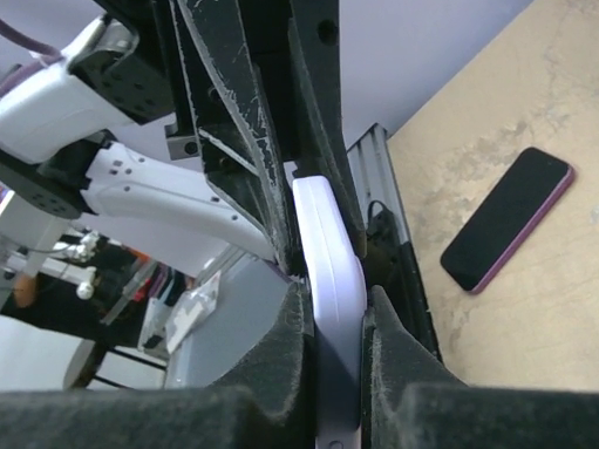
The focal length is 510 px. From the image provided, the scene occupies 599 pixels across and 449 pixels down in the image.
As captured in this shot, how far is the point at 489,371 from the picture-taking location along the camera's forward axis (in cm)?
40.5

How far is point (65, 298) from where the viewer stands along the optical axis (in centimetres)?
169.7

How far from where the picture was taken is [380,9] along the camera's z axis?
64.9cm

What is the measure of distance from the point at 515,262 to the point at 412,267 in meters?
0.126

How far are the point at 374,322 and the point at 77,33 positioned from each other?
0.711 m

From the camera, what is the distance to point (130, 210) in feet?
1.733

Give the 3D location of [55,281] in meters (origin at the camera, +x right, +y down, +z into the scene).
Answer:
(-0.767, 0.184, 1.677)

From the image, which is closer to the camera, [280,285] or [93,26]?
[93,26]

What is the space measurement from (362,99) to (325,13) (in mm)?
569

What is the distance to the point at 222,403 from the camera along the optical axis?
0.034 m

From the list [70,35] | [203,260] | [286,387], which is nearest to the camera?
[286,387]

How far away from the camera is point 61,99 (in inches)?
15.11

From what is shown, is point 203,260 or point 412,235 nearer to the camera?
point 412,235

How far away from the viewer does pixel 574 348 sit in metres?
0.352

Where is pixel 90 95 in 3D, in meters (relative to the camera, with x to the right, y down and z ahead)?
(-0.140, -0.087, 0.362)

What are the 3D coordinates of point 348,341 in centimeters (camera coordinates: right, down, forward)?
(1.0, 2.4, 10.4)

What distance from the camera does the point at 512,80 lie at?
56.5 centimetres

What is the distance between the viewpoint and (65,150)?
500 millimetres

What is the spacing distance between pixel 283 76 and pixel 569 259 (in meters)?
0.308

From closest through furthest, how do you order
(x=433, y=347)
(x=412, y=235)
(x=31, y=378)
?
(x=433, y=347)
(x=412, y=235)
(x=31, y=378)

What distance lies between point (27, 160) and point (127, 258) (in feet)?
4.266

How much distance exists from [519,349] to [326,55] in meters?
0.311

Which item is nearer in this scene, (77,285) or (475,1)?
(475,1)
